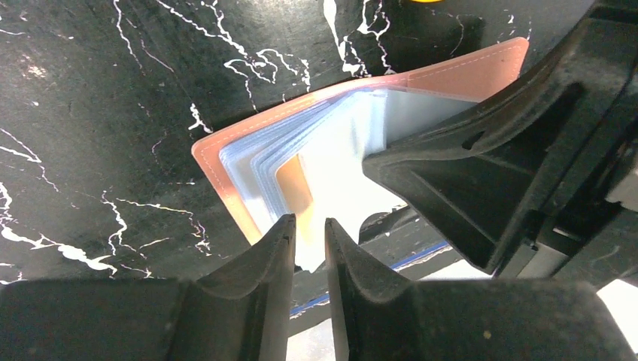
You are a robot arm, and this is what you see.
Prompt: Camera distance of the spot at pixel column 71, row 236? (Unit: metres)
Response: 0.157

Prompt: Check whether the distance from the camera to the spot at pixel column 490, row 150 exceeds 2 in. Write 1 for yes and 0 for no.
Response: 1

